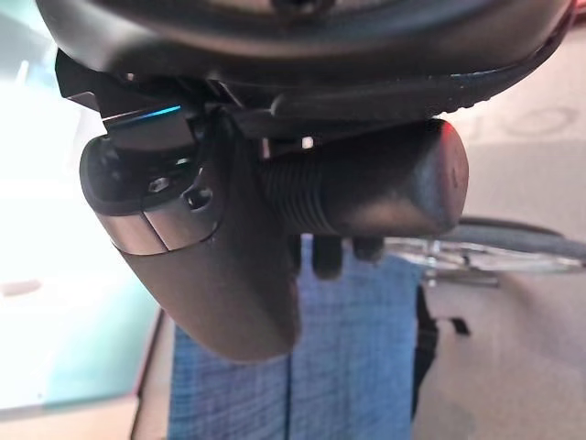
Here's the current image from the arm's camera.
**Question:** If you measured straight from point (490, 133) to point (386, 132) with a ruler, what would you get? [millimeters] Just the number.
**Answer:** 784

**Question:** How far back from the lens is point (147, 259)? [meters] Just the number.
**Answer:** 0.062

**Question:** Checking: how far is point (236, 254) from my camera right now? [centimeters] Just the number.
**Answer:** 6.4

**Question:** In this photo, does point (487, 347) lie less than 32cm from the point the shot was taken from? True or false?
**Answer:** false

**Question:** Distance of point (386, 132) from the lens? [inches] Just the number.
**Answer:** 2.7

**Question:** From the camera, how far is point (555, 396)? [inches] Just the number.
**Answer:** 20.2

